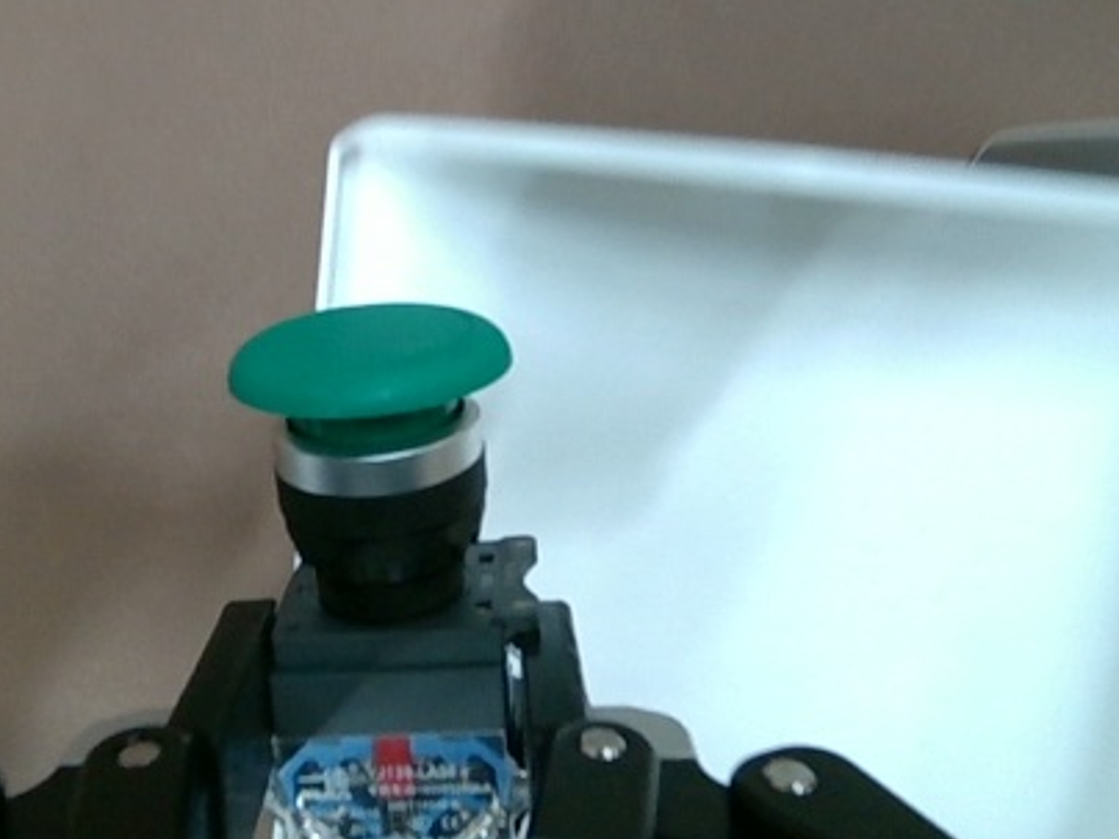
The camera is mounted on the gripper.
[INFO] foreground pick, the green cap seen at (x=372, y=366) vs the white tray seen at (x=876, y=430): The green cap
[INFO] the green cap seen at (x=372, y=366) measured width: 1.4 in
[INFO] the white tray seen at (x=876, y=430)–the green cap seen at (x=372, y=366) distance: 6.8 in
